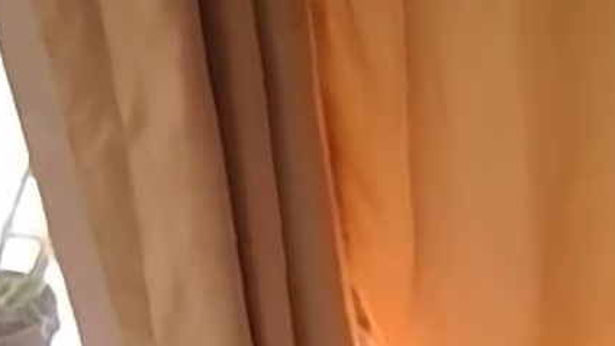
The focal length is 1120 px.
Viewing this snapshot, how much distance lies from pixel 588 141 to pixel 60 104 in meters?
0.51

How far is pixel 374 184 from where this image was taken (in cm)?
132.3

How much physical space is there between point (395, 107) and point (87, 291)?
1.314ft

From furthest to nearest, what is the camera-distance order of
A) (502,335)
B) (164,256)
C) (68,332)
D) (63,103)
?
1. (68,332)
2. (502,335)
3. (164,256)
4. (63,103)

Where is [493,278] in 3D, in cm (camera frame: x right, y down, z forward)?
(21.5, 12.2, 130.0)

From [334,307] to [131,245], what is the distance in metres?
0.46

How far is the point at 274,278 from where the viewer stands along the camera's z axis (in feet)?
4.68

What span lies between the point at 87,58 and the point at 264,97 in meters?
0.40

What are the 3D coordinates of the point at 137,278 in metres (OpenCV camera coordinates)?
(-0.159, 0.099, 1.037)

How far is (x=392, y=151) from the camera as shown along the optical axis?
4.221 feet

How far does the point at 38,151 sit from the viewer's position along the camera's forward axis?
0.99 metres

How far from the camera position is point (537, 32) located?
3.385ft

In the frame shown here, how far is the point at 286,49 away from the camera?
1253 mm

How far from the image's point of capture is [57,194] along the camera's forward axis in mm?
1009

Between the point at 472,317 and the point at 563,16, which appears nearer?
the point at 563,16

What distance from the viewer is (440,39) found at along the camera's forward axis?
111.7cm

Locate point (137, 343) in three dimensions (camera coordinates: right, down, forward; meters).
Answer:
(-0.164, 0.165, 1.067)

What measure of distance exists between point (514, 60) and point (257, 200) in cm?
43.1

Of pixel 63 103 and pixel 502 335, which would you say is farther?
pixel 502 335

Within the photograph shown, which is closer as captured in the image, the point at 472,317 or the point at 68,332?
the point at 472,317

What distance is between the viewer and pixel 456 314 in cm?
135.3

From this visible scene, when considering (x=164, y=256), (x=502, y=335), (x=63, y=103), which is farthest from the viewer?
(x=502, y=335)

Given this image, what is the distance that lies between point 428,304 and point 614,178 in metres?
0.33
